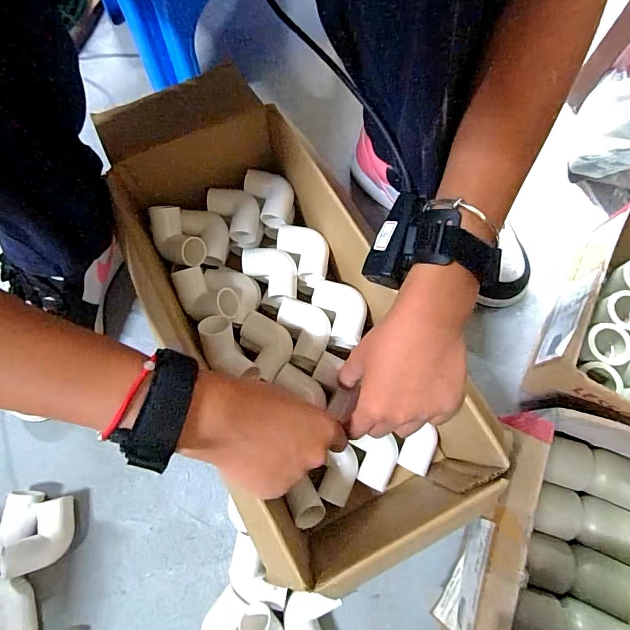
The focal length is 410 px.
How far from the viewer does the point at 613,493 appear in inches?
13.89

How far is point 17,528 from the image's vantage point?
0.373 metres

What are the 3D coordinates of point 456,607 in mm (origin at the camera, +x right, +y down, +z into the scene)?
(118, 245, 341)

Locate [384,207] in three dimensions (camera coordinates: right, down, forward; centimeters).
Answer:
(8.0, -12.4, 46.9)

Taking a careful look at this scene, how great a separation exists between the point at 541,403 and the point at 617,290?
143mm

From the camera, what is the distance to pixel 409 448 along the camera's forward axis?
398mm

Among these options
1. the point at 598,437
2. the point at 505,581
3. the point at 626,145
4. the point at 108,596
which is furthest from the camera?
the point at 626,145

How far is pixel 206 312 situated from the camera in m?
0.385

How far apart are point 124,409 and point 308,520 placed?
20.8 cm

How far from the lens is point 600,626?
0.326m

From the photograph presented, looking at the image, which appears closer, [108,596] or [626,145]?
[108,596]

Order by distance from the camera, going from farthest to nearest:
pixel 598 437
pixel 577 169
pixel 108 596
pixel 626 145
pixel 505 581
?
pixel 577 169 → pixel 626 145 → pixel 108 596 → pixel 598 437 → pixel 505 581

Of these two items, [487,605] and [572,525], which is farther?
[572,525]

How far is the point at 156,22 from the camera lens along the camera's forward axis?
451mm

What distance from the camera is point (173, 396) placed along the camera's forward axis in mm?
228

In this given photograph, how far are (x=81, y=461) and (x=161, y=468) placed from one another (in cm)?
26.4

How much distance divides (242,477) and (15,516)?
0.904 ft

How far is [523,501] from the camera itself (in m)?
0.303

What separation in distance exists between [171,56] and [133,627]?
0.608 m

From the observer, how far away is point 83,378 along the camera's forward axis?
0.213 metres

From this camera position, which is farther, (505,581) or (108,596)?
(108,596)

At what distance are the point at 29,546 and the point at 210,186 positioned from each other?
0.382 m

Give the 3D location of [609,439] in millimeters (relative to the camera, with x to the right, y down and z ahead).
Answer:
(249, 106, 344)
